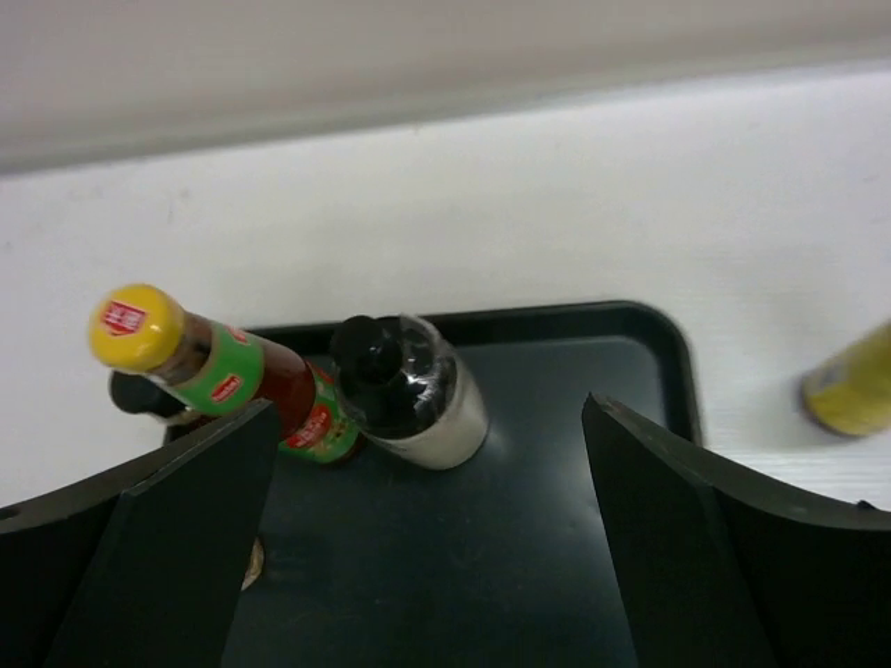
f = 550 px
The gripper's remaining advance to be level with the yellow-capped bottle located at 845,393 is 6.8 centimetres.
The yellow-capped bottle located at 845,393 lies to the gripper's right.
